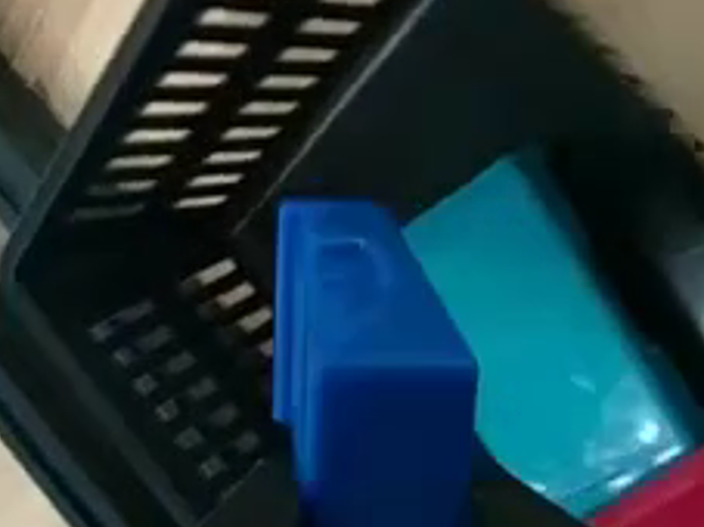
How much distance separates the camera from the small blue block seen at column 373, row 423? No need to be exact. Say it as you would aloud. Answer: ninety-three millimetres
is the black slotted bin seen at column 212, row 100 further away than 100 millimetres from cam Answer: yes
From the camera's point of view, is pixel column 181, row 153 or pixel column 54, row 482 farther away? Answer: pixel column 54, row 482
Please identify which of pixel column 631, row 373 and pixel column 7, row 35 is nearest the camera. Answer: pixel column 631, row 373
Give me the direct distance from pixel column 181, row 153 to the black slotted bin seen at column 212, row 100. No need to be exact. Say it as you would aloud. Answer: fourteen millimetres
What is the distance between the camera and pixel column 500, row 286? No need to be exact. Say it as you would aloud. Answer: one hundred eighty-eight millimetres
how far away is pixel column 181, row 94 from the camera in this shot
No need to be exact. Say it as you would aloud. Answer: one hundred eighty-three millimetres
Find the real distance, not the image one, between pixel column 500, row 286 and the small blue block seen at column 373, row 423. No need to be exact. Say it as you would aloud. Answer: ninety-nine millimetres
